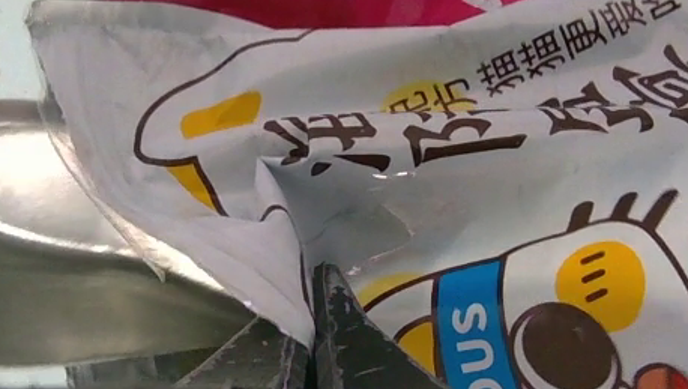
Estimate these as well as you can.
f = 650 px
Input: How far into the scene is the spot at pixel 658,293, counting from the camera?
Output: About 16.4 centimeters.
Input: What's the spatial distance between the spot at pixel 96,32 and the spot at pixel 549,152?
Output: About 12.2 centimeters.
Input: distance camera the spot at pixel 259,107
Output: The depth is 16.4 centimeters.
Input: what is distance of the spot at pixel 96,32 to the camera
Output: It's 16.7 centimeters away.
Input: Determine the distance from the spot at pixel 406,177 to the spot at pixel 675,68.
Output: They're about 8.2 centimeters apart.
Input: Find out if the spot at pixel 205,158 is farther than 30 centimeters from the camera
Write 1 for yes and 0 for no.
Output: 0
